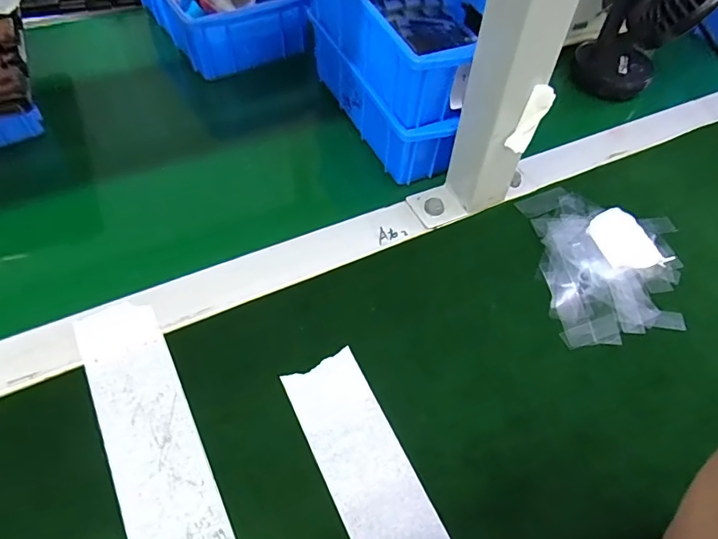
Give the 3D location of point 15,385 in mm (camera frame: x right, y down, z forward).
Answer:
(-221, 77, 328)

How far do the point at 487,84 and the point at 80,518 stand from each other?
37.5 centimetres

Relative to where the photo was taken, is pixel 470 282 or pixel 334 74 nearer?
pixel 470 282

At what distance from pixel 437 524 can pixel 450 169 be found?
28.4cm

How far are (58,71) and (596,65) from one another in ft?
2.07

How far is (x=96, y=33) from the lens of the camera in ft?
2.07

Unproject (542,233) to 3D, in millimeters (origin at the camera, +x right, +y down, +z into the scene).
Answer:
(159, -30, 411)

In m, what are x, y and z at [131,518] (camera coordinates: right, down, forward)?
(-0.129, 0.144, 0.279)

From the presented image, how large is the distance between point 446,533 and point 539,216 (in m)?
0.27

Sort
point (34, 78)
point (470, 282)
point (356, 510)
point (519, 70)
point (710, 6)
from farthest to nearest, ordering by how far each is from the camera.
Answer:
point (34, 78) → point (710, 6) → point (470, 282) → point (519, 70) → point (356, 510)

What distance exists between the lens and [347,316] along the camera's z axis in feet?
1.18

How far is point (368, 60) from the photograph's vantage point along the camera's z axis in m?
0.42

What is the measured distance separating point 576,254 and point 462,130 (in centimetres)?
13.9

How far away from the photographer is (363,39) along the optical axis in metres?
0.41

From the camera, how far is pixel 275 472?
11.53 inches

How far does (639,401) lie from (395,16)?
1.241 ft

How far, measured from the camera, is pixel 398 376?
333mm

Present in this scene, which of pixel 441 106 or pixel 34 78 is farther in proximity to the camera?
pixel 34 78

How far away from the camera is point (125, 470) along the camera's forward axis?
295mm

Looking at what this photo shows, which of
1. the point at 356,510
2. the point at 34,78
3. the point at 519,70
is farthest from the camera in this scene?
the point at 34,78

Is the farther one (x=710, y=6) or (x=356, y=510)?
(x=710, y=6)

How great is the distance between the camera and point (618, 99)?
0.56 meters

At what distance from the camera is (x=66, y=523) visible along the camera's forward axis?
0.915ft
